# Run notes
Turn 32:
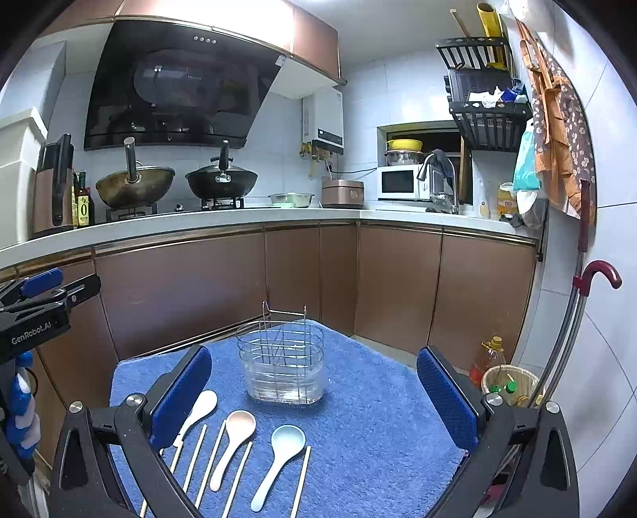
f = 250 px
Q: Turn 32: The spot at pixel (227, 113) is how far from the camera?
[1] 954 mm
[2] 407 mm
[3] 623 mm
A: 1
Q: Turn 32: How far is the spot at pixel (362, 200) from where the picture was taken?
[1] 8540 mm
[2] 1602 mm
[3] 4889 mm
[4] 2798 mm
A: 2
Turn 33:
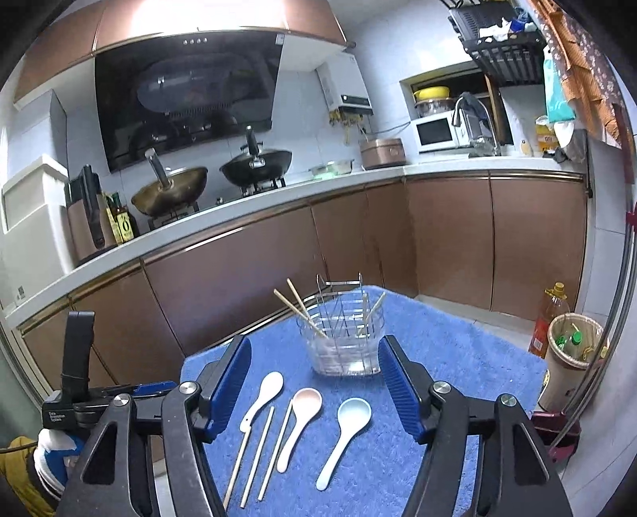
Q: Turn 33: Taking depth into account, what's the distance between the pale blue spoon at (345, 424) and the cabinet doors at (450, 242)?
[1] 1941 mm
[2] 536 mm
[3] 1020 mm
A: 3
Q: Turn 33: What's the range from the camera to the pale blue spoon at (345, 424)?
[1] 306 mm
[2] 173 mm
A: 1
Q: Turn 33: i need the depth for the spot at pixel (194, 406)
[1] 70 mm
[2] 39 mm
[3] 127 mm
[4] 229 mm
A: 1
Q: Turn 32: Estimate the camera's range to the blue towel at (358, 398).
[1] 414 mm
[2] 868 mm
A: 1
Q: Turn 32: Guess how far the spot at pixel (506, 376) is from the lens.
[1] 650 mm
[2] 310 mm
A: 1
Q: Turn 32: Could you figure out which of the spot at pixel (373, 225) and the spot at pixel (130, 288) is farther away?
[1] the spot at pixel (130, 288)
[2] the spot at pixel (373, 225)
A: 2
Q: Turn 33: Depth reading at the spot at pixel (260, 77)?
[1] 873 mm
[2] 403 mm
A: 1
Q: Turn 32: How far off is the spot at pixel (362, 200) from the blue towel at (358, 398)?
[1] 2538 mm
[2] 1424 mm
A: 2
